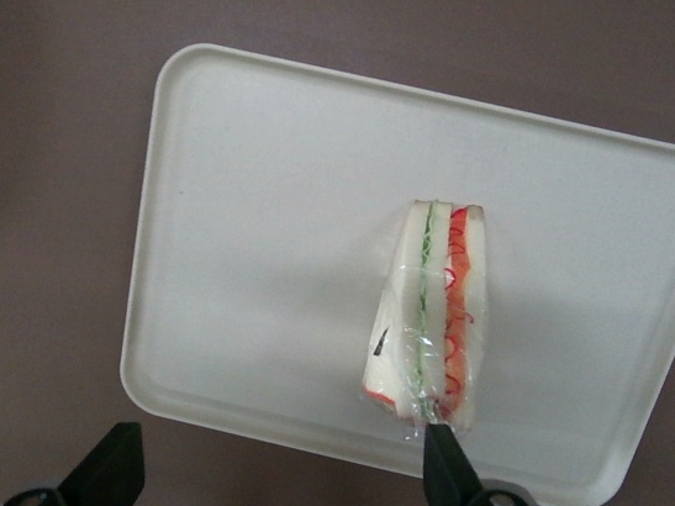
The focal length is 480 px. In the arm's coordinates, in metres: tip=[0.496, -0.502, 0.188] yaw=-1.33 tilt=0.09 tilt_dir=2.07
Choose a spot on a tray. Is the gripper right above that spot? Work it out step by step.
Tray: at (246, 159)
Going straight down, the gripper lands at: (325, 302)
Offset right in the image ≈ -0.053 m
Offset up in the image ≈ 0.099 m
Image right, in the arm's axes = (cos(yaw), sin(yaw)) = (cos(-1.33), sin(-1.33)) = (0.238, -0.971)
Image up, in the arm's axes = (-sin(yaw), cos(yaw)) = (0.971, 0.238)
Move = offset right × image right + offset up × image up = -0.053 × (0.238, -0.971) + 0.099 × (0.971, 0.238) = (0.084, 0.075) m
Goal = tip + move = (0.496, -0.502) + (0.084, 0.075) = (0.580, -0.427) m
Length of the move = √(0.084² + 0.075²) = 0.113 m
Lined up (within 0.02 m)? 0.113 ≥ 0.02, so no
